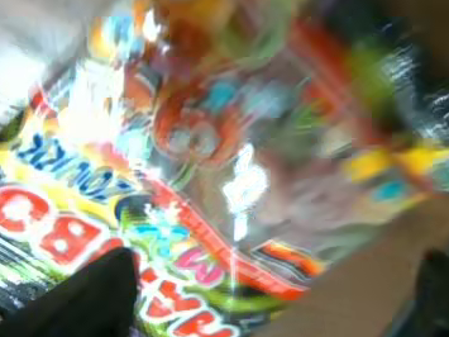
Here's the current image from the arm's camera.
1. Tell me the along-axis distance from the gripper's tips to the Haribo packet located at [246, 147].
Close to 3.0 centimetres.
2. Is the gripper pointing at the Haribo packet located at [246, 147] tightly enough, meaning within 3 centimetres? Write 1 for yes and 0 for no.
1
